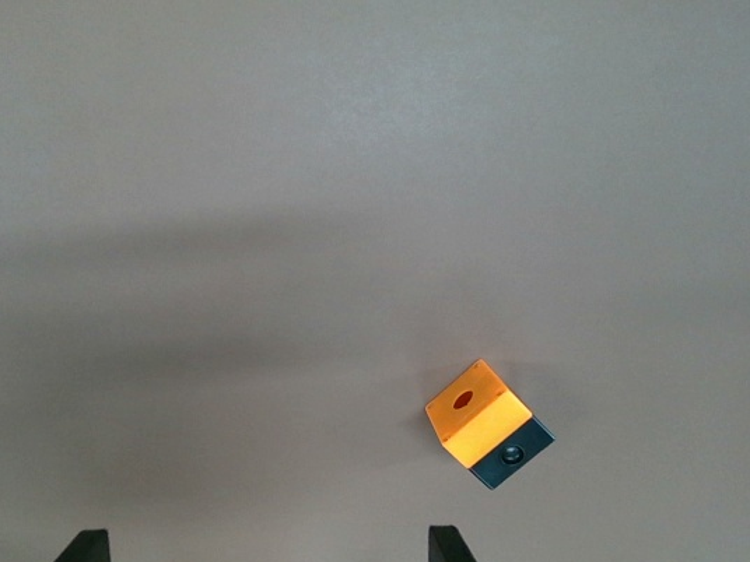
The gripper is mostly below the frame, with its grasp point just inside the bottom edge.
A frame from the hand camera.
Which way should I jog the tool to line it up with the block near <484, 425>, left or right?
right
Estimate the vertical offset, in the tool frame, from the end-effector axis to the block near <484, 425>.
Down: 4.4 centimeters.
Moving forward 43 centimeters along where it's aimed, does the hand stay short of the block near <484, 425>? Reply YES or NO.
NO.
